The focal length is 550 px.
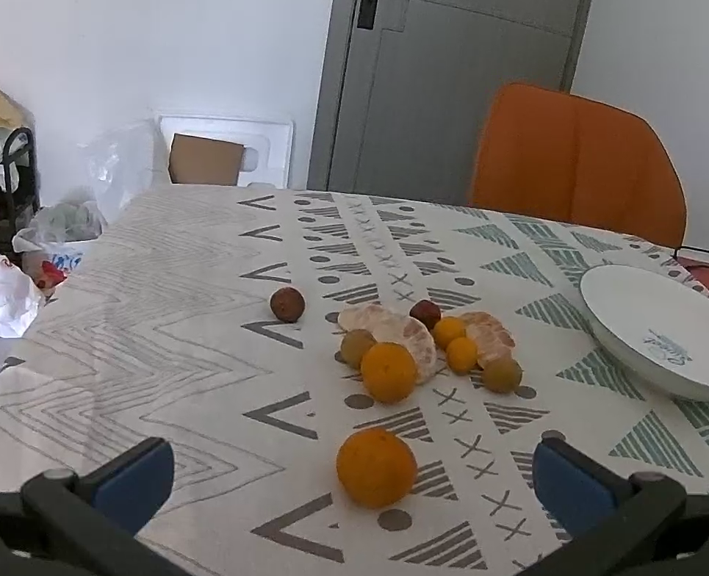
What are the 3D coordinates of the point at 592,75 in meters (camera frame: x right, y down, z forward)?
(0.821, -0.746, 1.671)

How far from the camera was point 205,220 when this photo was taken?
0.548 meters

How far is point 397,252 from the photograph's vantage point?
1.761ft

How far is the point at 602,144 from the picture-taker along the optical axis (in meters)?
0.958

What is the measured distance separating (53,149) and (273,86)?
0.816m

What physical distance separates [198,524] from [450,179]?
71.43 inches

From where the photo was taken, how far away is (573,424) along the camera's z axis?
354mm

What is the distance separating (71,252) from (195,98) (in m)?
0.643

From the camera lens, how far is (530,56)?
1.741m

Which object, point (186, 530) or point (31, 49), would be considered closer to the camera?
point (186, 530)

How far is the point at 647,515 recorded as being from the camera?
2.96 inches

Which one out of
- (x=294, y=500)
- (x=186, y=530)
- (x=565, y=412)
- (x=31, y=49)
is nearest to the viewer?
(x=186, y=530)

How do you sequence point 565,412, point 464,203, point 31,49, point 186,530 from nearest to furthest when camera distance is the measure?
point 186,530, point 565,412, point 31,49, point 464,203

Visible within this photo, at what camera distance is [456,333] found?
1.327 ft

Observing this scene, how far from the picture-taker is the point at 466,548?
253mm

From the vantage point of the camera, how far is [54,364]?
1.048ft

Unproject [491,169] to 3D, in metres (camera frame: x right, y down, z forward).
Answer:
(0.223, -0.196, 0.865)

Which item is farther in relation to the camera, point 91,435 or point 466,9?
point 466,9

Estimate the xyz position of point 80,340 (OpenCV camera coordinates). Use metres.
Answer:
(-0.191, 0.035, 0.346)

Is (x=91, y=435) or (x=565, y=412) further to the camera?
(x=565, y=412)

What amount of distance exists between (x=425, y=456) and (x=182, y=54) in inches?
66.03

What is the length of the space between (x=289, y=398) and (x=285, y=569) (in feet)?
0.409

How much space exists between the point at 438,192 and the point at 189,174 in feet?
2.880
